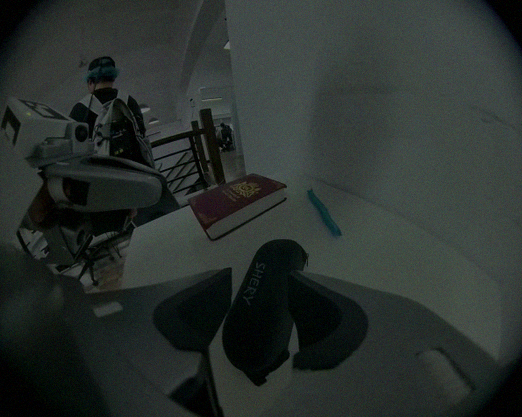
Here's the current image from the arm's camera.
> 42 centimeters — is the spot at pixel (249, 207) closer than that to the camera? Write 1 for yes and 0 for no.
1
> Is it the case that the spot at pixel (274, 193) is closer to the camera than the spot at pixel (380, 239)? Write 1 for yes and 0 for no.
0
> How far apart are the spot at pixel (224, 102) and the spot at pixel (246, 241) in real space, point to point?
About 502.0 centimeters.
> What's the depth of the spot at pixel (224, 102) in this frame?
About 359.5 centimeters.
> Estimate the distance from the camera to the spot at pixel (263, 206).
About 30.4 centimeters.
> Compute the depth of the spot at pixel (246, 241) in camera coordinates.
About 24.5 centimeters.
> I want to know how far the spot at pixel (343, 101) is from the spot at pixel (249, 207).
About 35.9 centimeters.
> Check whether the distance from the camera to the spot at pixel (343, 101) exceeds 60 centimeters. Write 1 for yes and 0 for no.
0
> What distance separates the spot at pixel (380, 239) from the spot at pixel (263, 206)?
About 25.4 centimeters.
